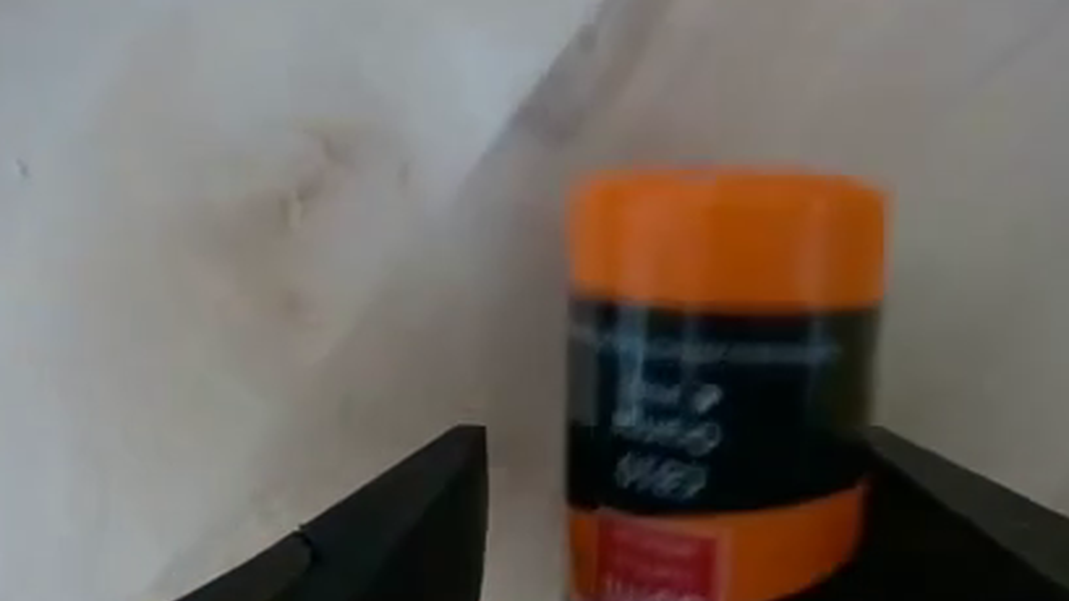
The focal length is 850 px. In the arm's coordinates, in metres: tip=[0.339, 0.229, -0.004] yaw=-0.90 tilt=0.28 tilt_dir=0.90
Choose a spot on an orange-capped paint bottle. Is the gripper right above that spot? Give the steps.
Orange-capped paint bottle: pixel (725, 469)
Going straight down, the gripper lands at: (674, 467)
Error right in the image ≈ 0.004 m
Error up in the image ≈ 0.008 m
Image right, in the arm's axes = (cos(yaw), sin(yaw)) = (cos(-0.90), sin(-0.90)) = (0.622, -0.783)
Image up, in the arm's axes = (-sin(yaw), cos(yaw)) = (0.783, 0.622)
Move = error right × image right + error up × image up = 0.004 × (0.622, -0.783) + 0.008 × (0.783, 0.622) = (0.009, 0.002) m
New position = tip + move = (0.339, 0.229) + (0.009, 0.002) = (0.348, 0.231) m
Distance to move = √(0.009² + 0.002²) = 0.009 m
Lined up (within 0.02 m)? 0.009 < 0.02, so yes
